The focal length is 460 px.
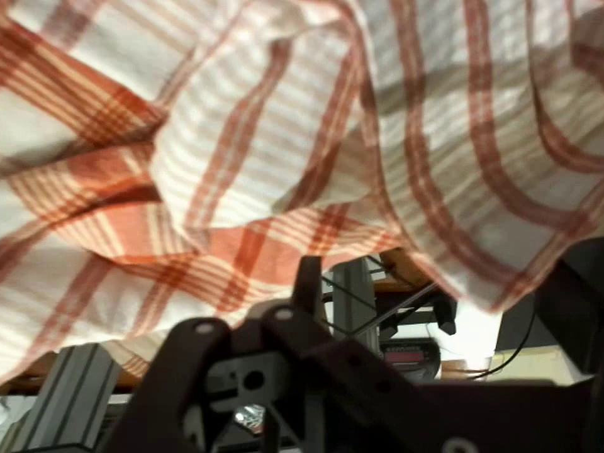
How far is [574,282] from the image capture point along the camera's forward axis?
0.433ft

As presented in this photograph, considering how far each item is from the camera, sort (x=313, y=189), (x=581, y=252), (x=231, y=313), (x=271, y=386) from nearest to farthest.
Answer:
1. (x=271, y=386)
2. (x=313, y=189)
3. (x=231, y=313)
4. (x=581, y=252)

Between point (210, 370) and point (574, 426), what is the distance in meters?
0.07

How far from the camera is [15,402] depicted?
0.91 metres

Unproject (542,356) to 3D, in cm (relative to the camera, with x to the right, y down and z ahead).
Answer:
(121.6, 66.0, 224.4)

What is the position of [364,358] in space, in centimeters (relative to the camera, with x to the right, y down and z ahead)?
(1.3, 2.7, 9.2)

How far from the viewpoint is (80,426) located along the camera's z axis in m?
0.61

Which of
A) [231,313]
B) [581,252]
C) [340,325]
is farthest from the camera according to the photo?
[581,252]

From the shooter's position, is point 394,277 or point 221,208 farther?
point 394,277

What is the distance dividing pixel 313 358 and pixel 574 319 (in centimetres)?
8.6

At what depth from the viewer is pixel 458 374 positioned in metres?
0.90

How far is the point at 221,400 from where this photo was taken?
0.378ft

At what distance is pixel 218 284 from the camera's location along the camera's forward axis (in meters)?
0.21

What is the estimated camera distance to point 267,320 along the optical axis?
0.12 metres

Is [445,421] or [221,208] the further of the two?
[221,208]

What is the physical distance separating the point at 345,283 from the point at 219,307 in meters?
0.42

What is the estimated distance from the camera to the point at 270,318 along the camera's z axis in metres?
0.12

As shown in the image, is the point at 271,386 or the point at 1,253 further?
the point at 1,253

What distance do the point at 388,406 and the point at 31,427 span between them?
626 millimetres

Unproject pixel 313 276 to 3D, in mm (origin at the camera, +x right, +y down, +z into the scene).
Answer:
(4, 15, 142)

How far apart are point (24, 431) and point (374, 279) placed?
489 millimetres

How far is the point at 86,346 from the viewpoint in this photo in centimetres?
66.2
